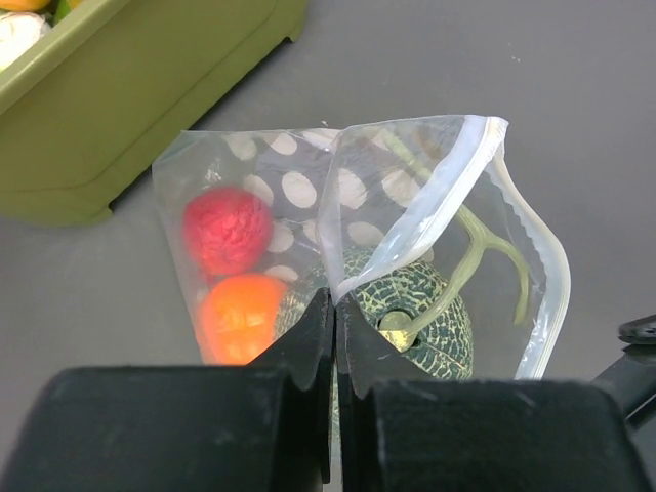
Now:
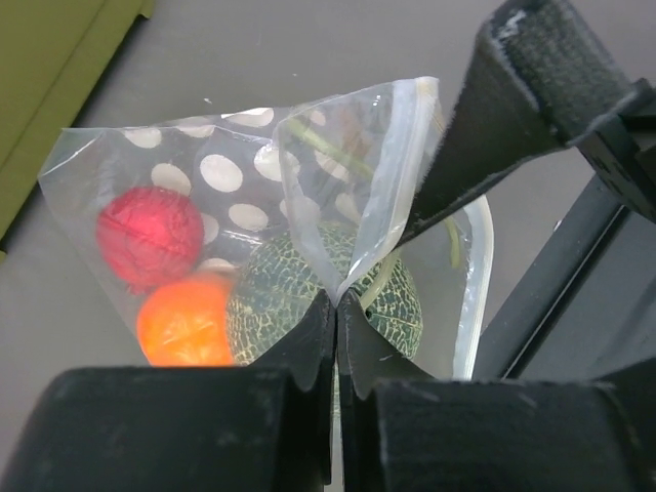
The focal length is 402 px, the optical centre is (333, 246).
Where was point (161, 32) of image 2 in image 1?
[301, 56]
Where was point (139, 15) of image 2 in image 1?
[287, 38]
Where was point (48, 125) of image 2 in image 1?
[186, 112]
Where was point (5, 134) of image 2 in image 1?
[153, 111]
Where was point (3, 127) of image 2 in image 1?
[154, 105]
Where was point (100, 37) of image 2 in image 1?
[252, 49]
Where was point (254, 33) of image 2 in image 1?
[384, 74]
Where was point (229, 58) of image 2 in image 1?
[354, 91]
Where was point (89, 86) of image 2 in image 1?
[228, 87]
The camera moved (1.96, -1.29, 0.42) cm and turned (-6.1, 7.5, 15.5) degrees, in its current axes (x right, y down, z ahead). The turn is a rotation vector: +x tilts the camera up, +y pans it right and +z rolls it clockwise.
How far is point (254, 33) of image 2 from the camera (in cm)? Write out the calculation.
In image 1: (384, 74)
Lens distortion: small
With the camera's turn undone = (384, 74) rotated by (6.1, -7.5, -15.5) degrees = (277, 21)
Disparity in x = 277 − 254 = 23 px
Pixels from centre = 277 − 333 = -56 px
Depth = (focal length × move right − pixels from centre × move ahead) ÷ disparity = (402 × 1.96 − (-56) × 0.42) ÷ 23 = (787.92 − (-23.52)) ÷ 23 = 811.44 ÷ 23 = 35.3 cm
